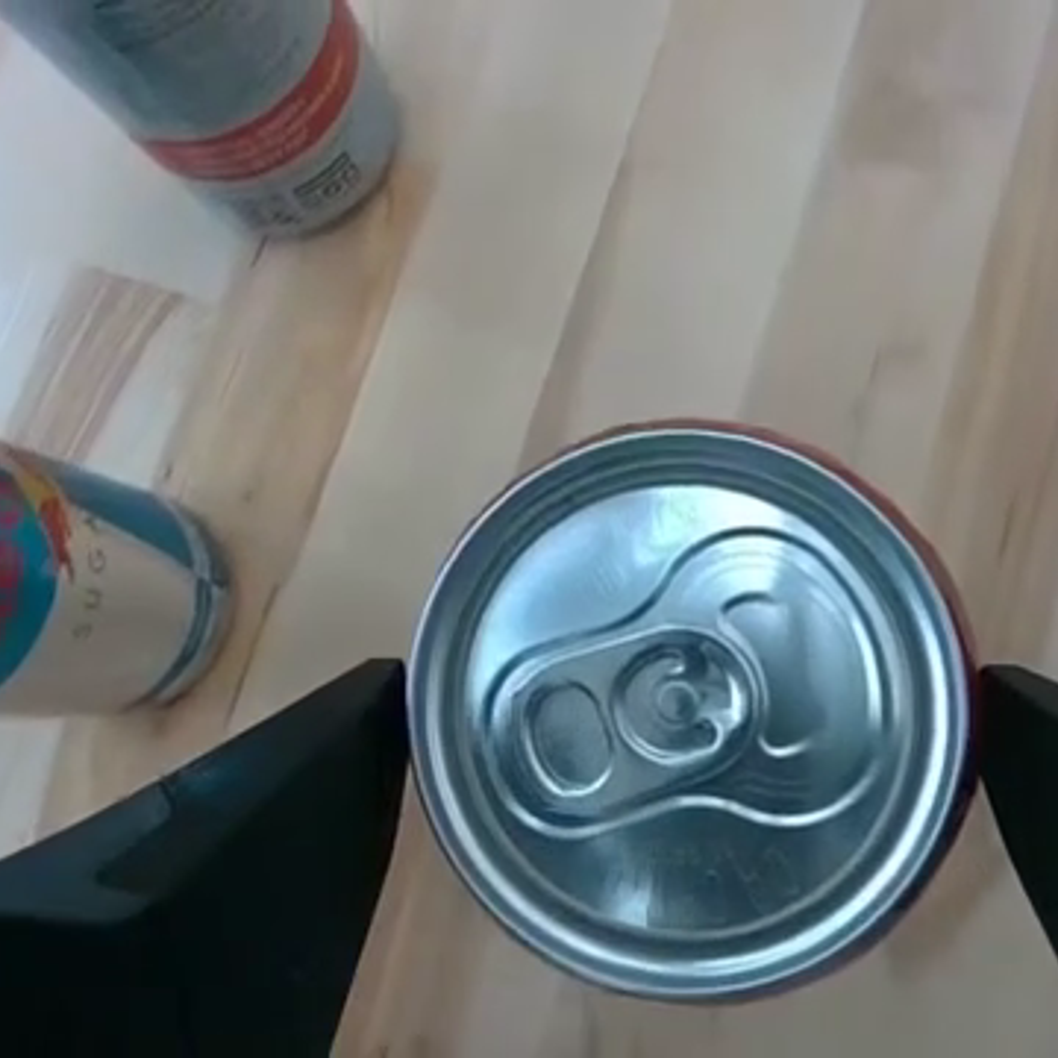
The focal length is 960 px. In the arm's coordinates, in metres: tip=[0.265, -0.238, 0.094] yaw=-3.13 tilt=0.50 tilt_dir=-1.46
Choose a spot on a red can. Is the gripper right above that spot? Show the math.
Red can: at (686, 700)
Spot straight below the gripper: (696, 703)
Gap right in the image ≈ -0.001 m
Gap up in the image ≈ 0.000 m
Image right, in the arm's axes = (cos(yaw), sin(yaw)) = (cos(-3.13), sin(-3.13)) = (-1.000, -0.012)
Image up, in the arm's axes = (-sin(yaw), cos(yaw)) = (0.012, -1.000)
Move = gap right × image right + gap up × image up = -0.001 × (-1.000, -0.012) + 0.000 × (0.012, -1.000) = (0.001, 0.000) m
Target = tip + move = (0.265, -0.238) + (0.001, 0.000) = (0.266, -0.238) m
Distance to move = √(0.001² + 0.000²) = 0.001 m
Lined up (within 0.02 m)? 0.001 < 0.02, so yes
